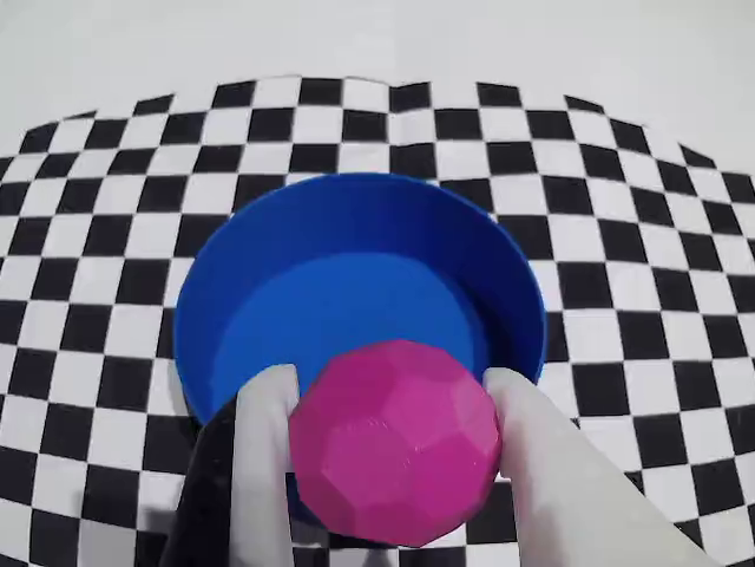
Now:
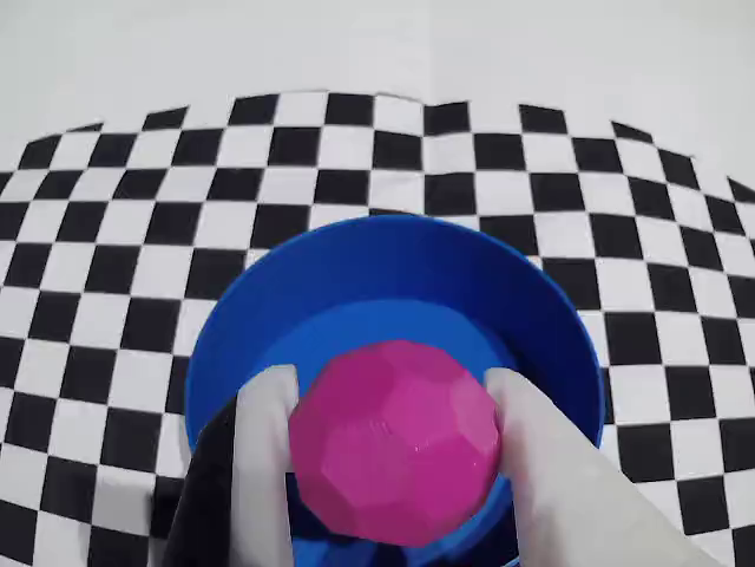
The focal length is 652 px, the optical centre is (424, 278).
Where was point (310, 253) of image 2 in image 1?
[286, 209]
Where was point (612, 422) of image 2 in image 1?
[566, 360]
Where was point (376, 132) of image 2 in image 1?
[345, 111]
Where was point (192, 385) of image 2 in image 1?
[179, 318]
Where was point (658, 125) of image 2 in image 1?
[611, 99]
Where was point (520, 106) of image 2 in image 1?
[479, 84]
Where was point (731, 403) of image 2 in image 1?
[684, 346]
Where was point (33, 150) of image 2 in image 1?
[32, 137]
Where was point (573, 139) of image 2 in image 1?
[528, 112]
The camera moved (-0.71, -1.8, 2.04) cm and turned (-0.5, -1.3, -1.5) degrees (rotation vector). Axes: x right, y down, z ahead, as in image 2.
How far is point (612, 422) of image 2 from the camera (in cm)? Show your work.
Match in image 1: (566, 360)
Lens distortion: too large to triangulate
Depth by eye ≈ 19.1 cm
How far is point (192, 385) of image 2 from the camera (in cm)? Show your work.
Match in image 1: (179, 318)
Lens distortion: too large to triangulate
Depth by eye ≈ 14.5 cm
